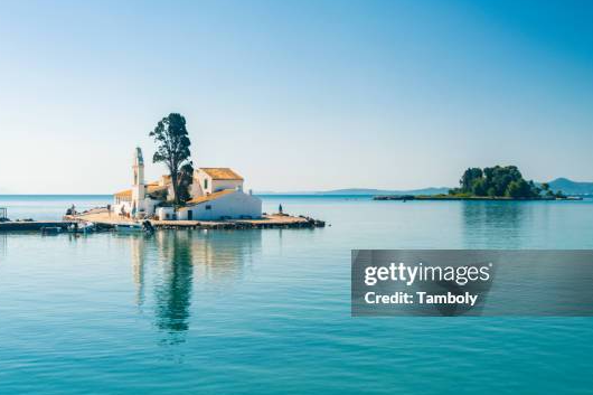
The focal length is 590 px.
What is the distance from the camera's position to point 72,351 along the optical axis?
21.6 metres

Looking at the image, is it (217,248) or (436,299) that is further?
(217,248)

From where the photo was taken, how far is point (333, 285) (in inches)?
1459

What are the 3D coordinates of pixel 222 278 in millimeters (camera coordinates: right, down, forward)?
(-5207, 5644, 41200)

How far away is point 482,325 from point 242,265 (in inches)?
977

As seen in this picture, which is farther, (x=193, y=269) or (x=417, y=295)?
(x=193, y=269)

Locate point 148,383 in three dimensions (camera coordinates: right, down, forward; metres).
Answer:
(-4.63, 5.81, 18.32)

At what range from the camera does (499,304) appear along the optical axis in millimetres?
31270

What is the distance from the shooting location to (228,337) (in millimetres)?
24021

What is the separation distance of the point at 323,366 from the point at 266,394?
3242 millimetres

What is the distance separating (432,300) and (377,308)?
16.4ft

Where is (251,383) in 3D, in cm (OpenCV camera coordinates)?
(-141, 576, 1822)

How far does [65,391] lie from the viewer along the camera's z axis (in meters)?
17.5

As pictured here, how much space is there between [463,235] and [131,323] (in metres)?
60.8

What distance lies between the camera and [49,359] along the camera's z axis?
2059 cm

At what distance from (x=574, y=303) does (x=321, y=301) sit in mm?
13511

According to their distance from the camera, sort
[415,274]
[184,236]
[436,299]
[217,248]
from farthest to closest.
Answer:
1. [184,236]
2. [217,248]
3. [415,274]
4. [436,299]

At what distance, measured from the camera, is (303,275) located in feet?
138

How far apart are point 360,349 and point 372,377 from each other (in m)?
3.27

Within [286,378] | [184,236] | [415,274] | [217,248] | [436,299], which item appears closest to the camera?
[286,378]

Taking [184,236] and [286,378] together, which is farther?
[184,236]

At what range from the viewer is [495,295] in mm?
33951

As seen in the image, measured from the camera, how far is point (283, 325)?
85.4ft
